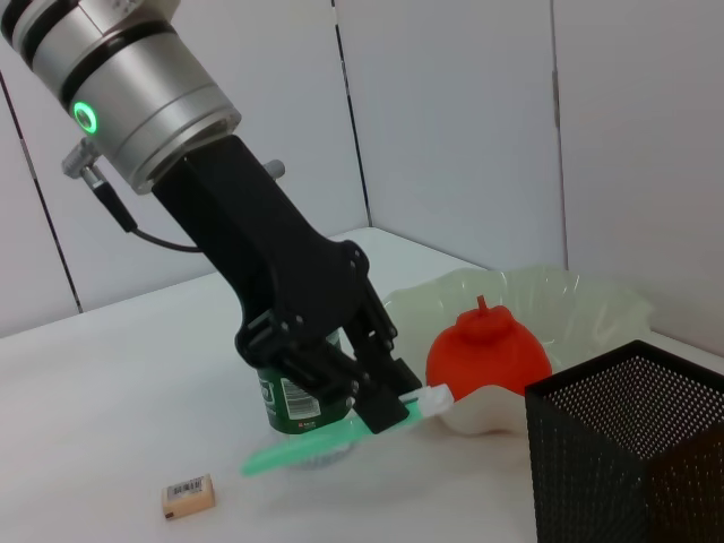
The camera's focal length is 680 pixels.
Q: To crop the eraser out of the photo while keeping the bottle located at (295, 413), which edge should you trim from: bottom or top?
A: Bottom
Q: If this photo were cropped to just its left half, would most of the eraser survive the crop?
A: Yes
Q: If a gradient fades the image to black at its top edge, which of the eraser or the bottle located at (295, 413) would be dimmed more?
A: The bottle
